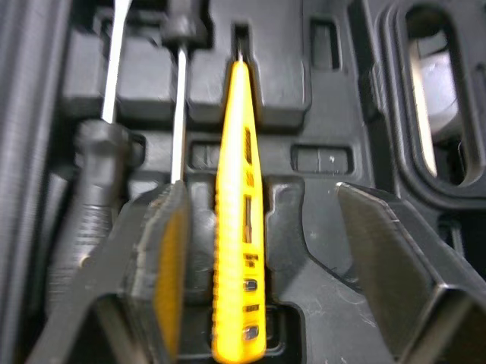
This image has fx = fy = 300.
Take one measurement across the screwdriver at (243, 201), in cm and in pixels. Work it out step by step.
Actual span ≈ 1.7 cm
Endpoints: (215, 201), (262, 202)
Span in the image = √((262 - 215)² + (202 - 201)²) = 47 px
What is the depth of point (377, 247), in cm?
7.6
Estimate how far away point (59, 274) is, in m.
0.10
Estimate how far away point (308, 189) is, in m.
0.12
